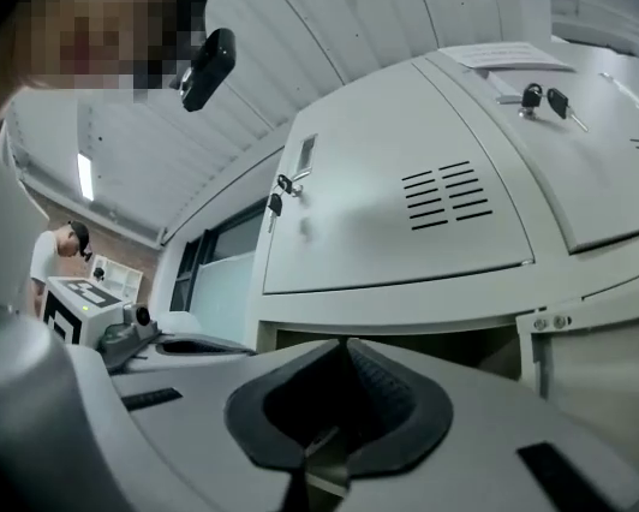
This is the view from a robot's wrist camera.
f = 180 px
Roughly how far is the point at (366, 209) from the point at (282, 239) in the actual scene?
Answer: Around 11.2 cm.
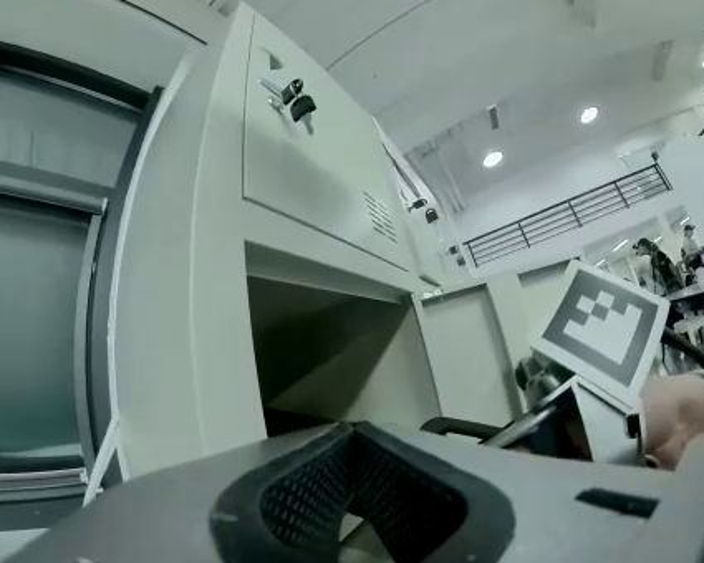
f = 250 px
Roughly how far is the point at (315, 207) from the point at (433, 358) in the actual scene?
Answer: Around 24.5 cm.
